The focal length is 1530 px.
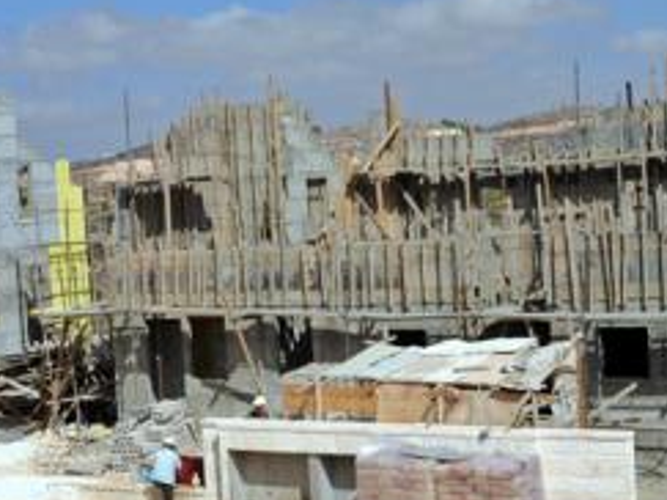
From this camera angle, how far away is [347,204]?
29785 mm

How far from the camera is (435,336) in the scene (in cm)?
2461

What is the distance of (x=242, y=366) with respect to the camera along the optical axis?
27.2 meters

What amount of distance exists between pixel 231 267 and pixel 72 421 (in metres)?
5.52

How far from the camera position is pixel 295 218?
30.1 m

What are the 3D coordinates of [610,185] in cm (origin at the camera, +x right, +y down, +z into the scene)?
(548, -127, 3092)

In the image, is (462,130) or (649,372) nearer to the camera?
(649,372)

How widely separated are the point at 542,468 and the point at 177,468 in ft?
17.0

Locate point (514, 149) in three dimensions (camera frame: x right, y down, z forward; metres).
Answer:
(3.84, -2.12, 33.10)

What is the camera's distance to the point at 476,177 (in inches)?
1249

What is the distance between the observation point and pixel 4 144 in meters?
34.2

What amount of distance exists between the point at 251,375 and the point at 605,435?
10355 mm

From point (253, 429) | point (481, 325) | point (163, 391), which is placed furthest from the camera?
point (163, 391)

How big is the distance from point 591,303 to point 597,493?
17.4 feet

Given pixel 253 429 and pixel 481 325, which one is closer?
pixel 253 429

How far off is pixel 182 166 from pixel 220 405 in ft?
16.2

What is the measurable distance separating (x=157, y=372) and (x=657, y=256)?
10293 mm

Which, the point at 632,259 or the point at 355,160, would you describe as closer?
the point at 632,259

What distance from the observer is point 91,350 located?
3024 centimetres

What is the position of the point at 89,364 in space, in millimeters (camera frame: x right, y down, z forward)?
(-4821, 2246, 29960)

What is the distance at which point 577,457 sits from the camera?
1788 centimetres

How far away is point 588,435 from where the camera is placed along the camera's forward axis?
17.8 metres

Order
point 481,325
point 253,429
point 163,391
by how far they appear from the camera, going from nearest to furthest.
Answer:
point 253,429 < point 481,325 < point 163,391
